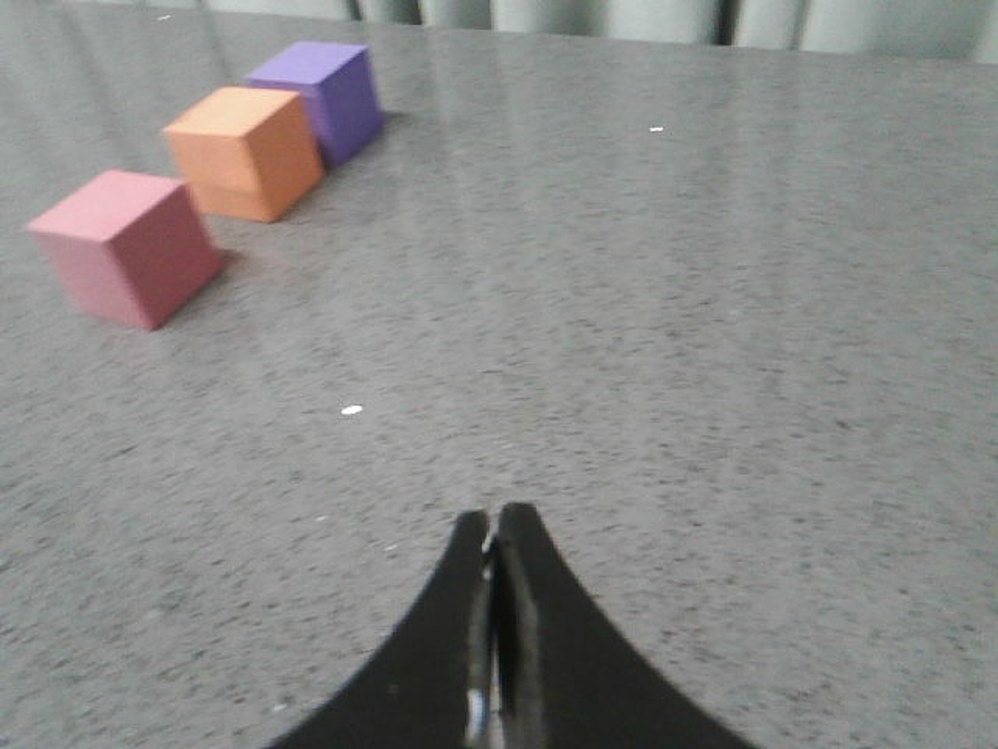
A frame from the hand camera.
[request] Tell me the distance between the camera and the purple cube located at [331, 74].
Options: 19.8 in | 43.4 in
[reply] 19.8 in
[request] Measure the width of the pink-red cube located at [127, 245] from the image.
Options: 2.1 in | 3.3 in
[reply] 3.3 in
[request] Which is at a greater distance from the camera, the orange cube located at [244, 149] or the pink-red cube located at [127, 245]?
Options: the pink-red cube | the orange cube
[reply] the orange cube
